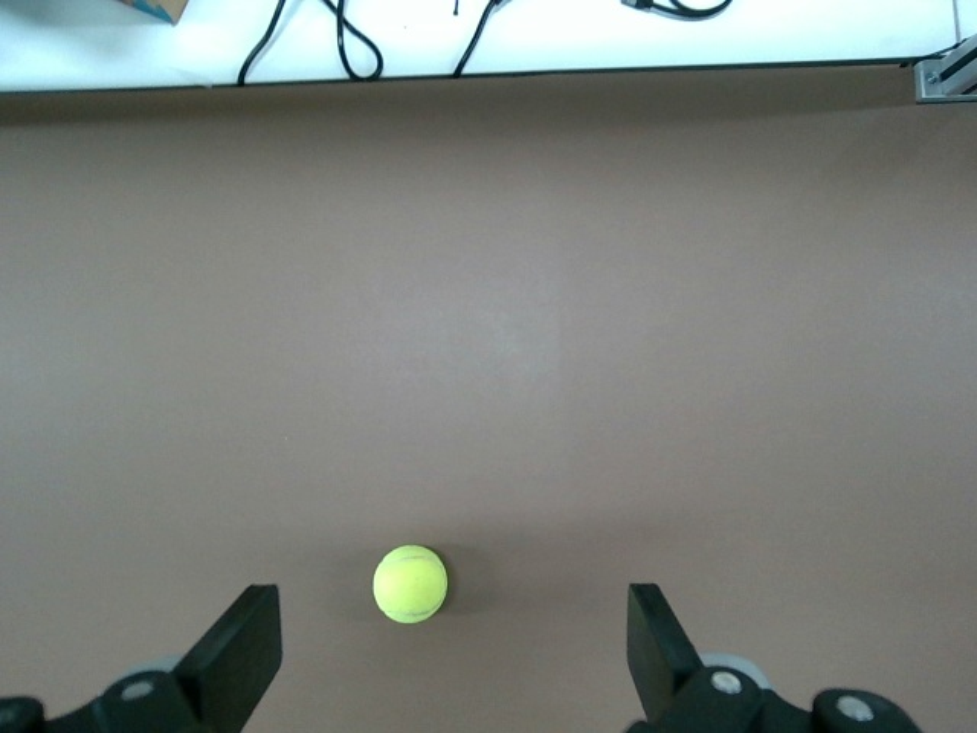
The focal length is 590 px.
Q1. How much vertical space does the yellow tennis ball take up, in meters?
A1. 0.04 metres

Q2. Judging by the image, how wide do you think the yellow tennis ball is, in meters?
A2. 0.06 metres

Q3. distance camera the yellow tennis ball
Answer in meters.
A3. 0.50 metres

